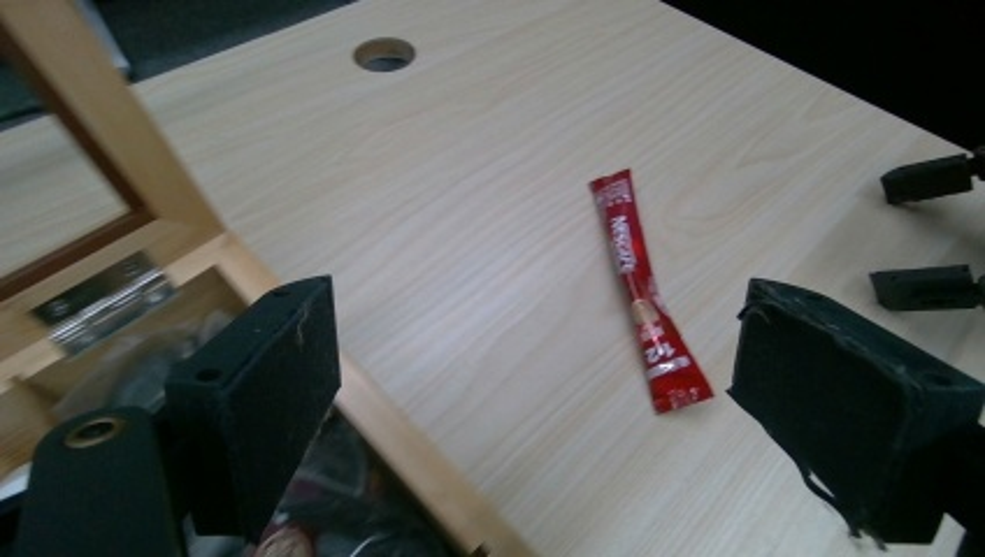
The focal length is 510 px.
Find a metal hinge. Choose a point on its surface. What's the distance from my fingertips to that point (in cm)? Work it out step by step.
Where the fingertips would meet: pixel (535, 312), depth: about 11.4 cm
Metal hinge: pixel (101, 305), depth: about 17.7 cm
Forward = object depth - fingertip depth = 17.7 - 11.4 = 6.3 cm
Right of the fingertips: about -14.8 cm
Down from the fingertips: about 0.2 cm
Distance = sqrt(forward^2 + right^2 + down^2) = sqrt(6.3^2 + (-14.8)^2 + 0.2^2) = 16.1 cm
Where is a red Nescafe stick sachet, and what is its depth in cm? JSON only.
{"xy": [674, 377], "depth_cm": 24.2}
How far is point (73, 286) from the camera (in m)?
0.172
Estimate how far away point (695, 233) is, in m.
0.308
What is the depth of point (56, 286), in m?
0.169
